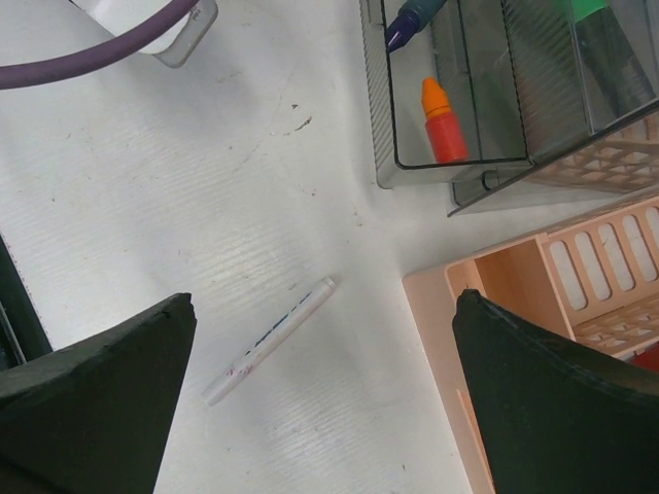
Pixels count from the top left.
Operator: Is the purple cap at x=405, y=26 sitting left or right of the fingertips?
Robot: right
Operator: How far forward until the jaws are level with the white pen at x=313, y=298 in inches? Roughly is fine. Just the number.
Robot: 4
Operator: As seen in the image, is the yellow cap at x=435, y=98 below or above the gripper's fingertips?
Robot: above
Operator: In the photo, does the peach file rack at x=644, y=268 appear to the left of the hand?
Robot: no
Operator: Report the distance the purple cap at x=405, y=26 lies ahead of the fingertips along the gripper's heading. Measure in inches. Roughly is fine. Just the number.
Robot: 8
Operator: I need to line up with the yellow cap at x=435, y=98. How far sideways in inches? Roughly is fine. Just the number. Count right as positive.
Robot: 3
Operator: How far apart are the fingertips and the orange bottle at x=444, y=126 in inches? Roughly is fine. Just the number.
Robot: 7
